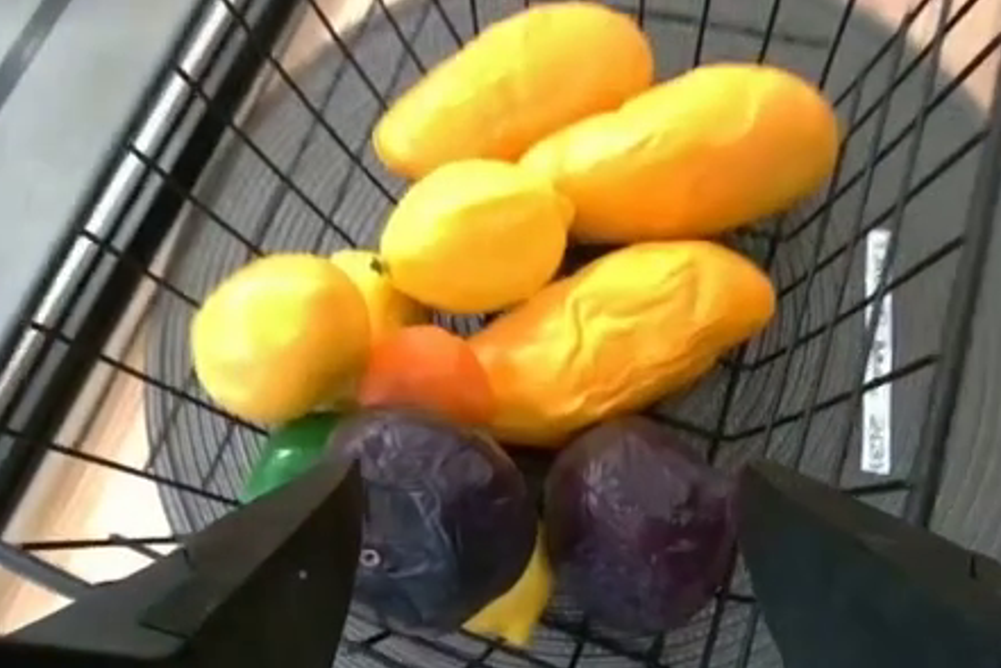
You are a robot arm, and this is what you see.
To pick up the lemon at (x=278, y=326), how wide is it across? 5.8 cm
To pick up the aubergine at (x=636, y=496), how wide is it across? 6.0 cm
Is the lemon at (x=278, y=326) nearer the camera than the basket at (x=244, y=176), or is it the reverse? The lemon is the nearer one.
What is the direct line distance between the lemon at (x=278, y=326) and the basket at (x=244, y=176)? Somewhere around 16.1 cm.
